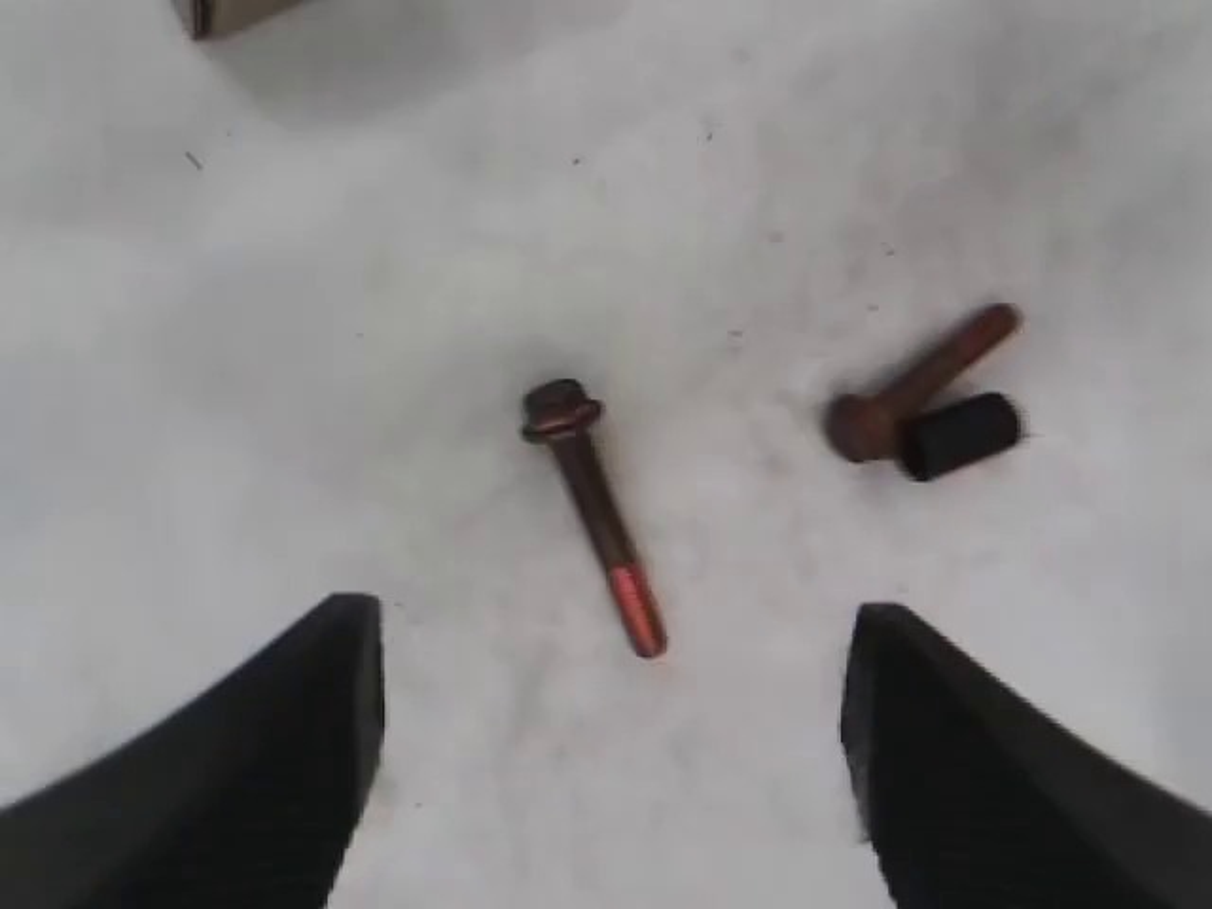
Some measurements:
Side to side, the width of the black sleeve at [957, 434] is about 0.018 m.
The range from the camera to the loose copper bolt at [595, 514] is 0.229 m.
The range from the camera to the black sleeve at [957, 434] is 0.257 m.
